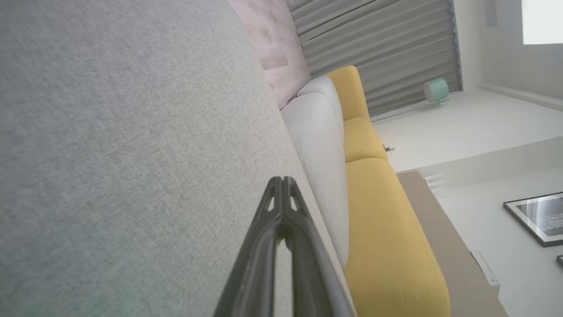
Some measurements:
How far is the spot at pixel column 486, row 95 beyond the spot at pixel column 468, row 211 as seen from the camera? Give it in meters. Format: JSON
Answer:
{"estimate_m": 1.09}
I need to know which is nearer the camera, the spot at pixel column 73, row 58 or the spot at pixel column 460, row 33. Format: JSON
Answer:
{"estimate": "spot at pixel column 73, row 58"}
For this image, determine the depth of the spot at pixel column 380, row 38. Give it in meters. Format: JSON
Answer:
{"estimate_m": 3.06}
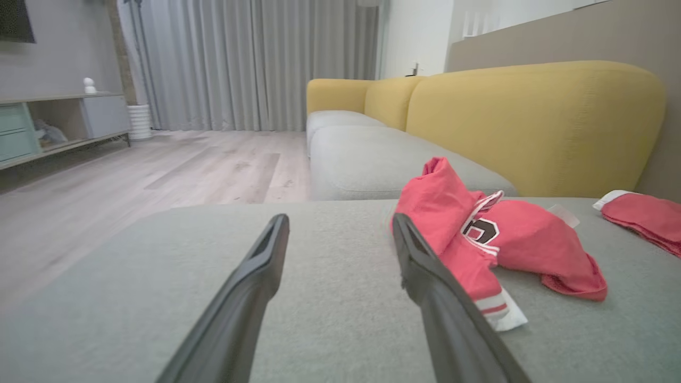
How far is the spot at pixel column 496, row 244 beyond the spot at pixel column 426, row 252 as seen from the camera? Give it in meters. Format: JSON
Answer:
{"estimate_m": 0.18}
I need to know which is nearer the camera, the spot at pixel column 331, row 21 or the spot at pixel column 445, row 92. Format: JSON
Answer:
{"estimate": "spot at pixel column 445, row 92"}
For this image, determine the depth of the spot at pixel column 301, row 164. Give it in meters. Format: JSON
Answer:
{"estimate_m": 2.10}
